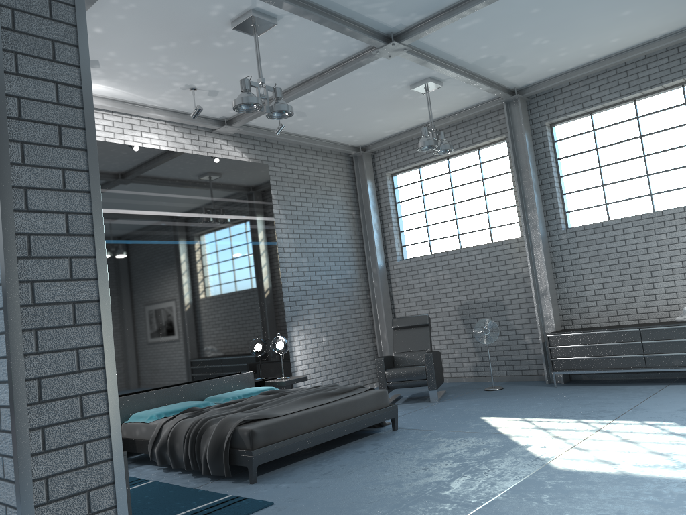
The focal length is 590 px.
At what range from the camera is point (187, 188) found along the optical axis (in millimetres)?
7443

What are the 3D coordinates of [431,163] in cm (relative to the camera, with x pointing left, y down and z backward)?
(-142, -151, -961)

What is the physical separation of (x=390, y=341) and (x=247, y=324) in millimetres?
2818

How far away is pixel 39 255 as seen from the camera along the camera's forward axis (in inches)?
71.3

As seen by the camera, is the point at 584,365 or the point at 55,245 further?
the point at 584,365

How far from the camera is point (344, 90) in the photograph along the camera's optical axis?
24.4ft

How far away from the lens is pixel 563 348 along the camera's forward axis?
7.48m

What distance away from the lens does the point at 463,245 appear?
9247 mm

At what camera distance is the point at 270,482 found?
468cm

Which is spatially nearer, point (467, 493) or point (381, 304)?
point (467, 493)

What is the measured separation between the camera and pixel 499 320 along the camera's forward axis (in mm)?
8635

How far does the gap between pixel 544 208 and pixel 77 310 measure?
7310 millimetres

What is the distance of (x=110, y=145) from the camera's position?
6.77 m

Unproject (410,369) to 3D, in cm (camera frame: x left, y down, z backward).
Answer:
(-86, 143, -760)

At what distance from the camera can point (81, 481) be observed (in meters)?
1.80

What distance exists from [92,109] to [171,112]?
5.67 m

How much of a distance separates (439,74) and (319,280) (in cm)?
356

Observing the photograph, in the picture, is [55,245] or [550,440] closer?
[55,245]

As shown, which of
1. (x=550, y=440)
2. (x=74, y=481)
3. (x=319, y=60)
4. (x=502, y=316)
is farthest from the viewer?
(x=502, y=316)

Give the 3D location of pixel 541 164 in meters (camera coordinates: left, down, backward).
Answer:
(-2.74, -1.28, -8.19)

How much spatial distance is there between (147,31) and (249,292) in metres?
3.60

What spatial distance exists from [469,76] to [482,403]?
3.97 metres

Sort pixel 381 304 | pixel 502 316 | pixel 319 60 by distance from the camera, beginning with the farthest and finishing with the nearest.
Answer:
pixel 381 304
pixel 502 316
pixel 319 60
